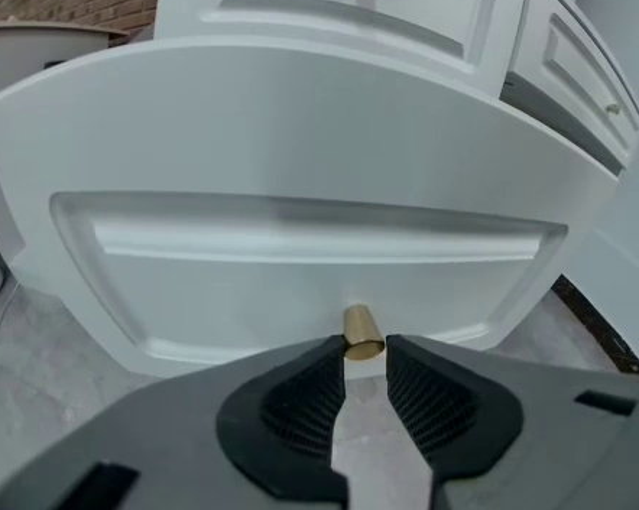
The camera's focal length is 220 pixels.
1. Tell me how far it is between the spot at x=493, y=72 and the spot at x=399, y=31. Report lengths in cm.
12.6cm
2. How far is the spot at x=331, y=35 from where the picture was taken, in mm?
143mm
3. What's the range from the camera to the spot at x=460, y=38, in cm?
13.0cm
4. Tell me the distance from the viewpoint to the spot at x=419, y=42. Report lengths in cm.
14.2cm
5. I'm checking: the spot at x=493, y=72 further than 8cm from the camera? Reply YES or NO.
YES
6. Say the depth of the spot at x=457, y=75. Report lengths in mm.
158mm
